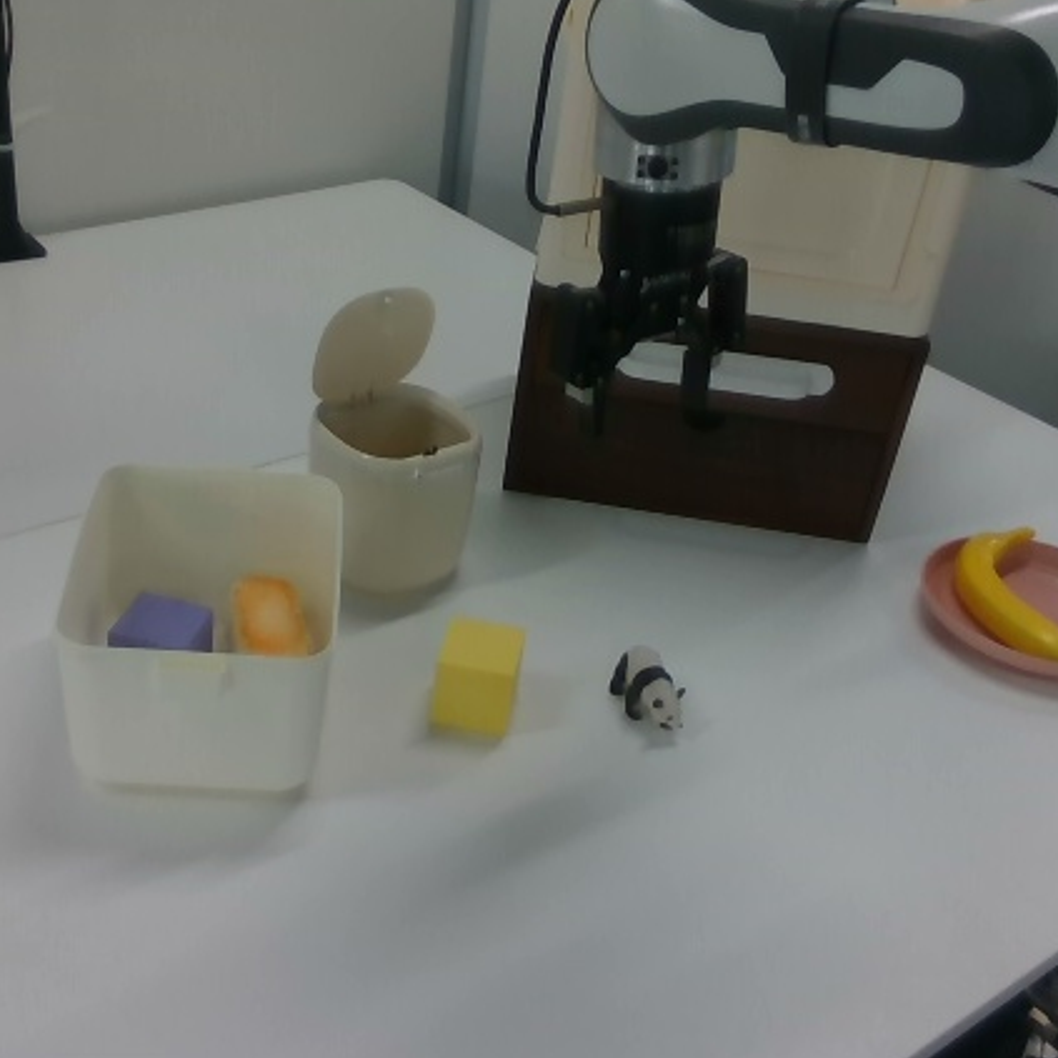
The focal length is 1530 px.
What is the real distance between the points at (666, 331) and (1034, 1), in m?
0.363
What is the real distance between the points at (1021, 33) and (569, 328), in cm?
35.7
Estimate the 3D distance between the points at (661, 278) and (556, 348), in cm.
8.0
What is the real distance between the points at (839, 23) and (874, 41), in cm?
2.0
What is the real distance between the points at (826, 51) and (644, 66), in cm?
9.9
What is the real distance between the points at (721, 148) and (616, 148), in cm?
6.2
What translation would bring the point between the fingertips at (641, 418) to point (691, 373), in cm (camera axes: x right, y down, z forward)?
3.6, -3.2, 1.0
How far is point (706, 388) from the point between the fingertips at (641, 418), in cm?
5.0
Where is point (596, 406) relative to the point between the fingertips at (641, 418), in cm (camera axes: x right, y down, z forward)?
-3.5, -0.4, -4.2
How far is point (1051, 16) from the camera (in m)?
0.651
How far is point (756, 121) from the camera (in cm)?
74.1
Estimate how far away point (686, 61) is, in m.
0.749
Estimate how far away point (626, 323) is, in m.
0.972
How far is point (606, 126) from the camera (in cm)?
91.8
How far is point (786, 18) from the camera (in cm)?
71.1
